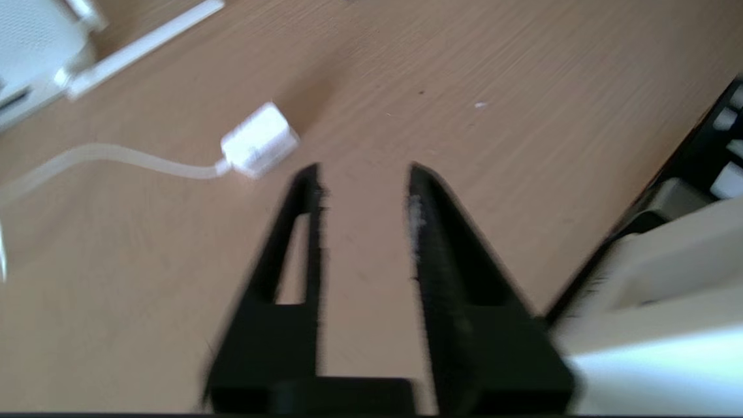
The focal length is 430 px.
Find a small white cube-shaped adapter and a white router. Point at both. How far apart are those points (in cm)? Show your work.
Small white cube-shaped adapter: at (262, 141), depth ≈ 36.9 cm
White router: at (1, 49), depth ≈ 40.0 cm
Gap across the image ≈ 27.1 cm
Depth gap = 40.0 - 36.9 = 3.1 cm
Distance = √(gap across the image² + depth gap²) = √(27.1² + 3.1²) = 27.3 cm
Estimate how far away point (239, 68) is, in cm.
45.4
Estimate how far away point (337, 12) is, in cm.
49.9
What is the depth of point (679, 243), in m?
0.322
